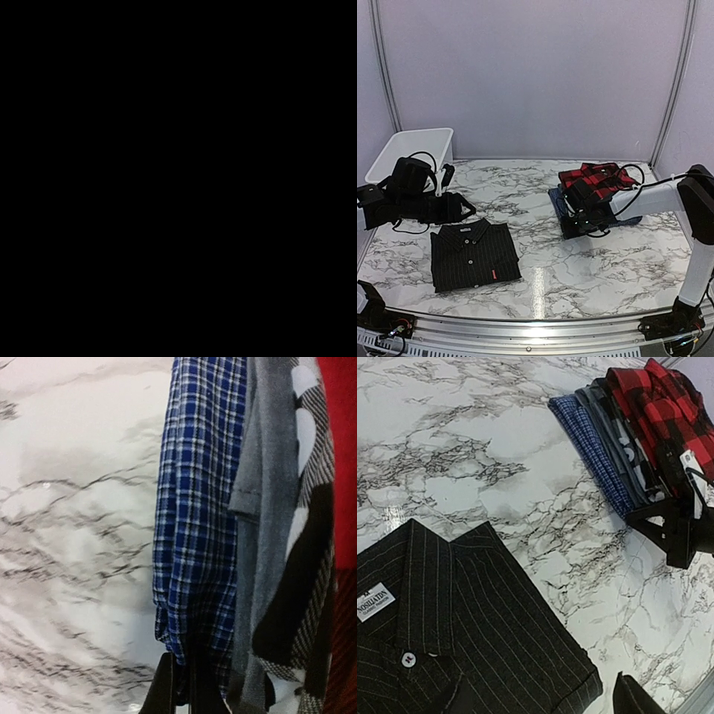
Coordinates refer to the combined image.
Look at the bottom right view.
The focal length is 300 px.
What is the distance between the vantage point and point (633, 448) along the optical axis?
1.221 feet

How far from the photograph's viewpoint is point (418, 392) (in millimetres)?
304

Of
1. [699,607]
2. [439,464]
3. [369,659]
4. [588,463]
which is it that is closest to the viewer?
[369,659]

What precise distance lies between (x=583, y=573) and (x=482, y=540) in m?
0.133

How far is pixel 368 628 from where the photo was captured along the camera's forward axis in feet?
0.624

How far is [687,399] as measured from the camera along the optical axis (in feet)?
1.150

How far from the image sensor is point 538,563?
0.314 m

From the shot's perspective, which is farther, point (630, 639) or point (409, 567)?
point (630, 639)

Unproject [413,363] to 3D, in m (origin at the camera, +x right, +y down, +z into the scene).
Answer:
(-0.156, -0.219, 0.313)

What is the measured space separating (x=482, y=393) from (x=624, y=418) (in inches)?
7.55

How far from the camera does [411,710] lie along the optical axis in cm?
18.7

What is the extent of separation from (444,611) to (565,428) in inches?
12.04

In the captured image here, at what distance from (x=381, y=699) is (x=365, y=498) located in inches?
6.90

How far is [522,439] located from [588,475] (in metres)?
0.104

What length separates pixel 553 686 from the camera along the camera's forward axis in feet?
0.768

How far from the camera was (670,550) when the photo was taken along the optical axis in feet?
1.061

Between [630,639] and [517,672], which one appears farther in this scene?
[630,639]

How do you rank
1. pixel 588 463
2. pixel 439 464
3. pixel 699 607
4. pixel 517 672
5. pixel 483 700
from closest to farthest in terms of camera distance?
pixel 483 700, pixel 517 672, pixel 439 464, pixel 588 463, pixel 699 607

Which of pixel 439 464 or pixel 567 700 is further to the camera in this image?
pixel 439 464

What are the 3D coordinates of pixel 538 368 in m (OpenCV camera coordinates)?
(0.004, -0.268, 0.426)

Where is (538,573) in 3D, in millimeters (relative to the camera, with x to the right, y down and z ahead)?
(3, 41, 309)

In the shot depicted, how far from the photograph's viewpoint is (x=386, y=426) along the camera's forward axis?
273mm

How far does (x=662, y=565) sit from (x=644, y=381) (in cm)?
26.7
